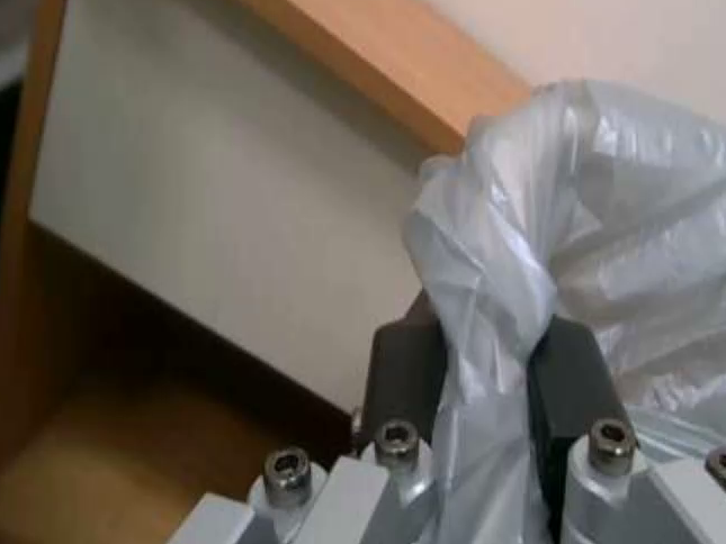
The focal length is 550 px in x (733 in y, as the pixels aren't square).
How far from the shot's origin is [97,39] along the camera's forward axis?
29.5 cm

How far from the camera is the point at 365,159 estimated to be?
11.67 inches

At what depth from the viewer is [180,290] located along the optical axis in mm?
346

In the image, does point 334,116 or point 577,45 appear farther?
point 577,45

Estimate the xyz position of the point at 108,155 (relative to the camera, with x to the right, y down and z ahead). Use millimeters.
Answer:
(-138, -47, 319)

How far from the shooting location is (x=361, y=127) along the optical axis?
290 millimetres

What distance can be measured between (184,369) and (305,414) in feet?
0.467

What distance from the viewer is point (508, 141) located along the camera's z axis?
13.2 cm

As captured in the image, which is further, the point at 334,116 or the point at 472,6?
the point at 472,6

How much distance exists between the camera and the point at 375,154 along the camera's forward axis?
0.965 ft

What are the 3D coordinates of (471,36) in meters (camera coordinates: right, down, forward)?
(0.116, -0.188, 0.585)

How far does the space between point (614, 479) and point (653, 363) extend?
75 millimetres

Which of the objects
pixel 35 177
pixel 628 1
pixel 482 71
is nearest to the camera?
pixel 35 177

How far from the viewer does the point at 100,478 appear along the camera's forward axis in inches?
19.71

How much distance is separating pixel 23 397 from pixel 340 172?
0.992 feet

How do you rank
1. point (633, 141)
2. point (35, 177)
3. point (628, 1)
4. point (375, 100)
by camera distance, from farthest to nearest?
point (628, 1) > point (35, 177) > point (375, 100) > point (633, 141)

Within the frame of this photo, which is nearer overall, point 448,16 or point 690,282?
point 690,282

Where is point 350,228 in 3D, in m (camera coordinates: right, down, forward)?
(-0.006, -0.018, 0.313)

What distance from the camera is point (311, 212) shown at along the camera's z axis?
313mm

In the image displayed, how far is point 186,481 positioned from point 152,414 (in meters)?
0.067

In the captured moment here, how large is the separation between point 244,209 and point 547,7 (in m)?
0.410

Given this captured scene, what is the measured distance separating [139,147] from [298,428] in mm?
387

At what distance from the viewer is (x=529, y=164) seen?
0.131 m
